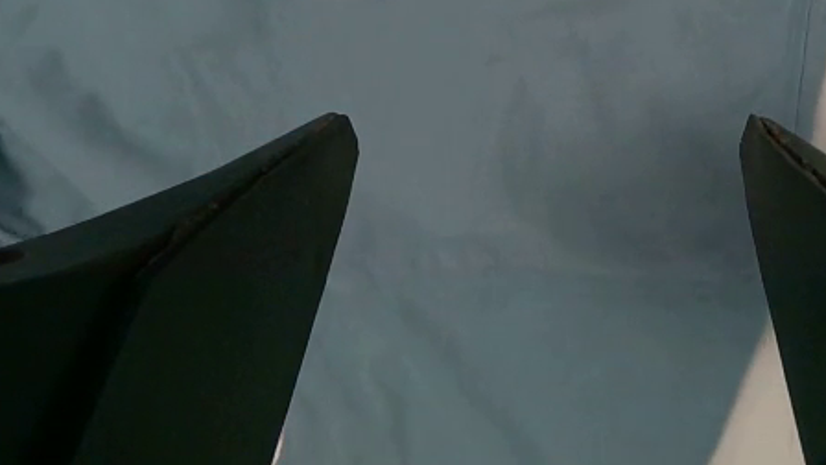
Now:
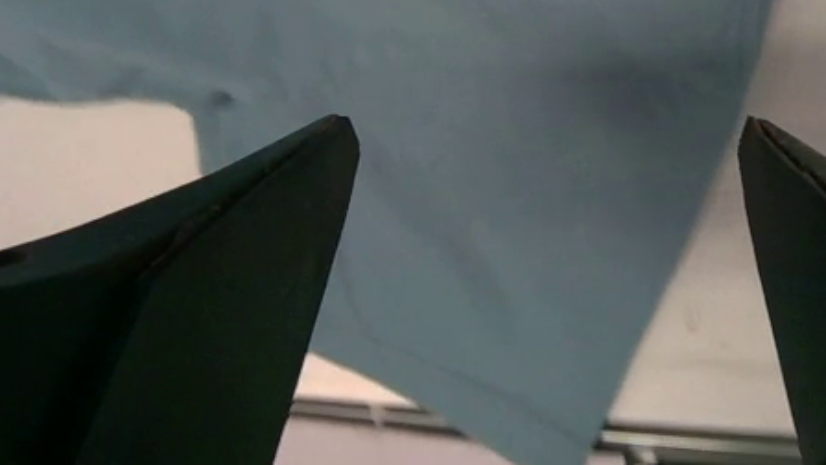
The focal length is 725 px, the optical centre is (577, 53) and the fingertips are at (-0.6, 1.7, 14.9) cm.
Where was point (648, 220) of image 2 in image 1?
[691, 386]
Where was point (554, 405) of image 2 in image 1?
out of view
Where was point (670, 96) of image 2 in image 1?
[711, 294]
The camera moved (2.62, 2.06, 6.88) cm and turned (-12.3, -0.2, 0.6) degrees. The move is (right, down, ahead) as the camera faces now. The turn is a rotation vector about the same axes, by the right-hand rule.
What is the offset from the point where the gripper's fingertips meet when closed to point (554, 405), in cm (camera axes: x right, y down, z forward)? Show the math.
Match in image 1: out of view, so can't triangulate
Depth: about 31.3 cm
Right of the camera = (x - centre x) * depth / focal length = (554 - 577) * 31.3 / 725 = -1.0 cm
Down from the camera = (y - centre y) * depth / focal length = (405 - 53) * 31.3 / 725 = 15.2 cm
Offset = (right, down, depth) - fingertips = (-1.0, 15.2, 31.3) - (-0.6, 1.7, 14.9) = (-0.4, 13.5, 16.4) cm
Would the fingertips close on that exact spot? no
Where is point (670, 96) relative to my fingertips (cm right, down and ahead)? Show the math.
Match in image 1: (711, 294)
Lens distortion: small
Without the rotation = (711, 294) rotated by (12.3, 0.2, -0.6) degrees = (709, 129)
Disparity in x = 709 - 670 = 39 px
Pixels from centre = 709 - 577 = 132 px
Depth = (focal length * move right - pixels from centre * move ahead) / disparity = (725 * 2.62 - 132 * 6.88) / 39 = (1899.5 - 908.16) / 39 = 991.34 / 39 = 25.4 cm
Right of the camera = (x - centre x) * depth / focal length = (670 - 577) * 25.4 / 725 = 3.3 cm
Down from the camera = (y - centre y) * depth / focal length = (96 - 53) * 25.4 / 725 = 1.5 cm
Offset = (right, down, depth) - fingertips = (3.3, 1.5, 25.4) - (-0.6, 1.7, 14.9) = (3.9, -0.2, 10.5) cm
Would the fingertips close on that exact spot? no
